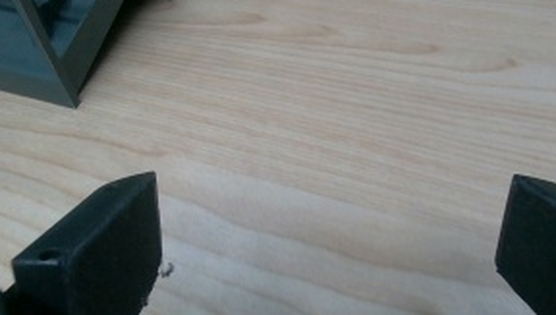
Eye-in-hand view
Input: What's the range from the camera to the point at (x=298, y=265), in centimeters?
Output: 12.4
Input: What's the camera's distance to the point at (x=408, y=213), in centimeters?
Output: 13.4
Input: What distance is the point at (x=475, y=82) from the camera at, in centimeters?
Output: 17.4
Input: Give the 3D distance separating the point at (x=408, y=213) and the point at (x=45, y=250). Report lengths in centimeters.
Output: 10.5
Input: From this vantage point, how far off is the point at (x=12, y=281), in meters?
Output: 0.125
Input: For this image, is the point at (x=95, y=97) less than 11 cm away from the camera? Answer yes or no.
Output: No.
